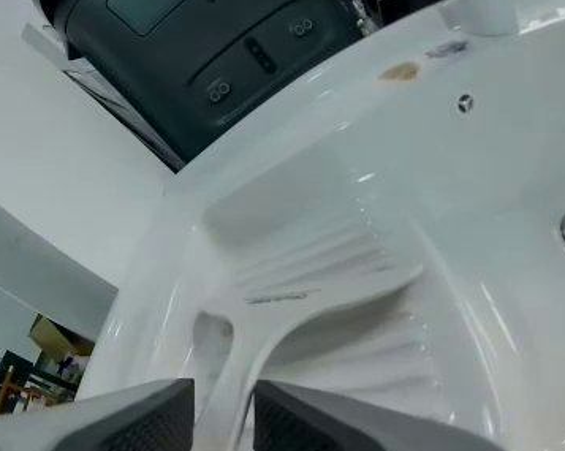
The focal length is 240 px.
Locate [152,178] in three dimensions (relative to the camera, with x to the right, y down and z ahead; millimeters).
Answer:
(-184, -74, 312)

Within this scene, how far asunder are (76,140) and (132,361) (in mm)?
263

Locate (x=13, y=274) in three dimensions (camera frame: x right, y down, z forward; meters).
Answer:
(-0.316, 0.048, 0.167)

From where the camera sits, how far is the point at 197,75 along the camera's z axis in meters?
0.448

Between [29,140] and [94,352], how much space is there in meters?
0.230

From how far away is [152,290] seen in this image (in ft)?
0.605

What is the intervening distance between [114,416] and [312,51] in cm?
64.2

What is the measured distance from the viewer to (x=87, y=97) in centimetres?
25.7

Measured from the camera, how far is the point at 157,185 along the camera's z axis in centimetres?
31.5

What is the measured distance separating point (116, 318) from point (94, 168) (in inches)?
7.19

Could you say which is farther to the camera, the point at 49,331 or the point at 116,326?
the point at 49,331

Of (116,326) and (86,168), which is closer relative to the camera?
(116,326)

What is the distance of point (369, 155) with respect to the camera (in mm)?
194

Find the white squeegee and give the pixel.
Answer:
(254, 337)

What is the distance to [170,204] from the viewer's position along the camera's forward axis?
288mm

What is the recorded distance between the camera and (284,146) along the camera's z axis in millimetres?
237

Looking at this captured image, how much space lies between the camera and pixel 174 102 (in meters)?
0.466

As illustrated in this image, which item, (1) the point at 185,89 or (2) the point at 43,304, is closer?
(2) the point at 43,304
